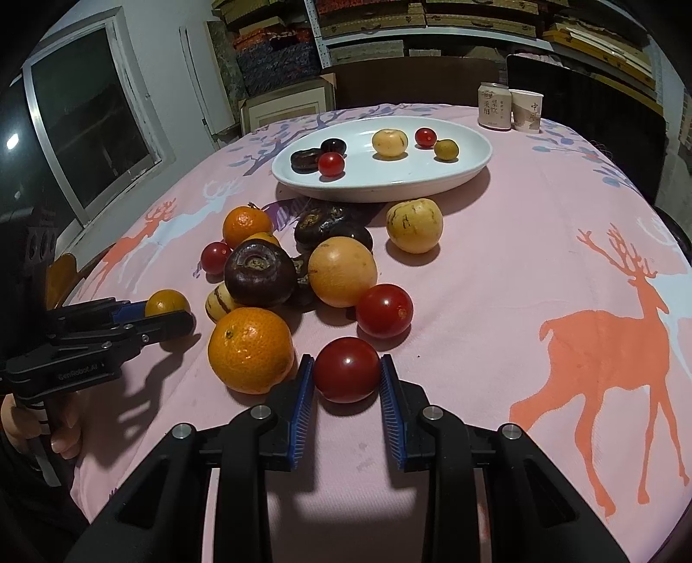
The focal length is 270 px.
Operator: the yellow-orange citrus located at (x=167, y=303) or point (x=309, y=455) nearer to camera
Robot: point (x=309, y=455)
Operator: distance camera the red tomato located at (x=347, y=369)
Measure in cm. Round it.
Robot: 11cm
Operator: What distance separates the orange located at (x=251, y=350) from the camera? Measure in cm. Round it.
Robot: 11cm
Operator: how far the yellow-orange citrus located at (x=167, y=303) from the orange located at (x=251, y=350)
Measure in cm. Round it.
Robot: 10cm
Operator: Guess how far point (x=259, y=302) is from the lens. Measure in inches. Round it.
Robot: 5in
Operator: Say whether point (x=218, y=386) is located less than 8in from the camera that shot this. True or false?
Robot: true
